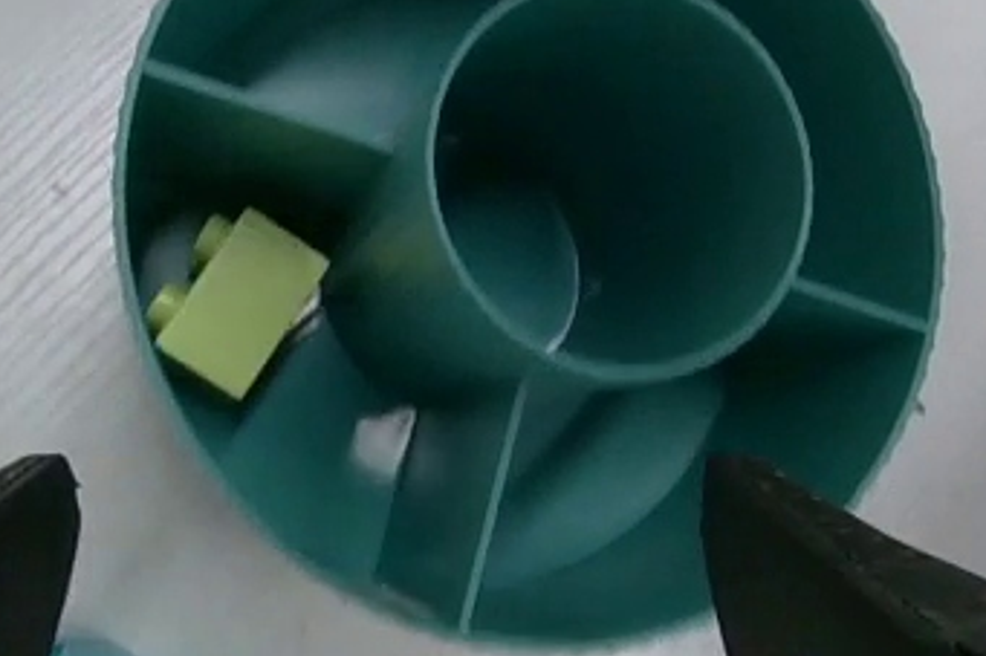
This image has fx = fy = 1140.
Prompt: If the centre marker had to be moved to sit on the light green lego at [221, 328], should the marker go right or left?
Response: left

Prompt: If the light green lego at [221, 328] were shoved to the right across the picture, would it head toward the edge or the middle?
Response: the middle

